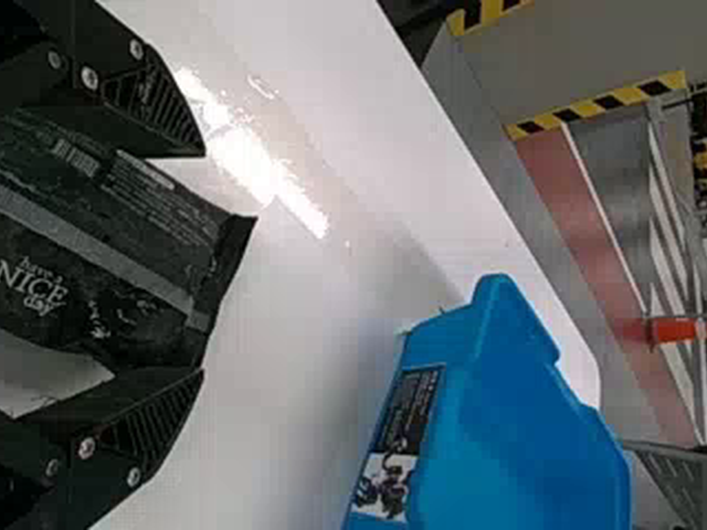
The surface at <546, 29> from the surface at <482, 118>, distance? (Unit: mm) That's roughly 466 millimeters.
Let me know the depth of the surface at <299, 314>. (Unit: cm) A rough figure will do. That's 28 centimeters.
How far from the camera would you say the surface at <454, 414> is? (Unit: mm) I'd say 253 millimeters.
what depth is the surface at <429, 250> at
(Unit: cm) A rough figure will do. Approximately 39 centimeters.
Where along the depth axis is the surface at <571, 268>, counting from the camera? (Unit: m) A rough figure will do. It's 3.09 meters away.
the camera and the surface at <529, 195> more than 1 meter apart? yes
